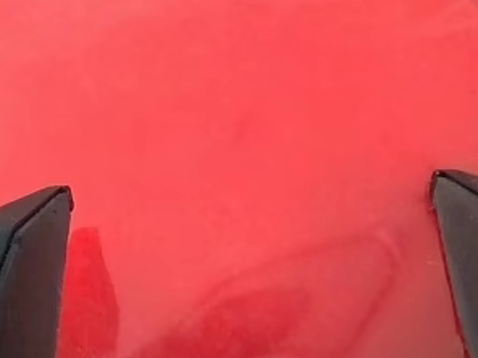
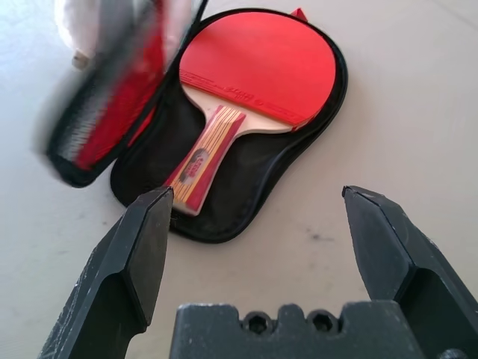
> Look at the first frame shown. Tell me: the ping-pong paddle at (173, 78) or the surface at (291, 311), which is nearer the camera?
the surface at (291, 311)
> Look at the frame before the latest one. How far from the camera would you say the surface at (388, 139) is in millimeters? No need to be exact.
138 millimeters
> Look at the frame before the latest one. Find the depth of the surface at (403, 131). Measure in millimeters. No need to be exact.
138 millimeters
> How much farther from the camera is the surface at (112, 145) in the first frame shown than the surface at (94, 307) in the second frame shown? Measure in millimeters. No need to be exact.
80 millimeters
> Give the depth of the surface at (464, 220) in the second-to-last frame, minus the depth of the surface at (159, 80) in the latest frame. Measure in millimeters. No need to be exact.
-135 millimeters
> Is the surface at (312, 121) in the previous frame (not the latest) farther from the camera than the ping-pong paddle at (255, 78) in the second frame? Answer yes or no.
no
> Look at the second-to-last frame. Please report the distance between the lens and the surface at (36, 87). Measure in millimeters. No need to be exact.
158 millimeters
